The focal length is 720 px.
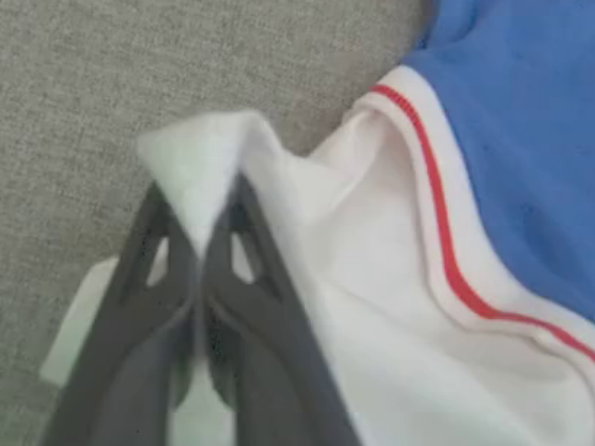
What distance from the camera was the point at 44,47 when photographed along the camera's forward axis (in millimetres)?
155

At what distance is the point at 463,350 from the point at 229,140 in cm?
8.4

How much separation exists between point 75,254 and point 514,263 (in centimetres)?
9.6

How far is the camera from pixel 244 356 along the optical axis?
0.075 meters

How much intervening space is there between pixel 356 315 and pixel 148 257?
62 mm

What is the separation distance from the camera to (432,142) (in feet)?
0.542

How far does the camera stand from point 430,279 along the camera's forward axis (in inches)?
6.23

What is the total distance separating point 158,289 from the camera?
0.079m

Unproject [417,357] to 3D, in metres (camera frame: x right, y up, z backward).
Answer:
(0.021, -0.024, -0.139)

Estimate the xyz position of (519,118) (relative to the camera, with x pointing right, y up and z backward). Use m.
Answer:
(0.054, 0.026, -0.183)

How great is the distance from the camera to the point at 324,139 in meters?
0.172

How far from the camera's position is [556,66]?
0.644 ft

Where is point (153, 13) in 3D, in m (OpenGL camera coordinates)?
(-0.034, 0.051, -0.166)

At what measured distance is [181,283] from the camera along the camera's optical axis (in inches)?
3.13

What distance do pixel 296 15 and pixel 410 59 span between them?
0.030 meters

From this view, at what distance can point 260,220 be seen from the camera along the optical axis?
0.297ft
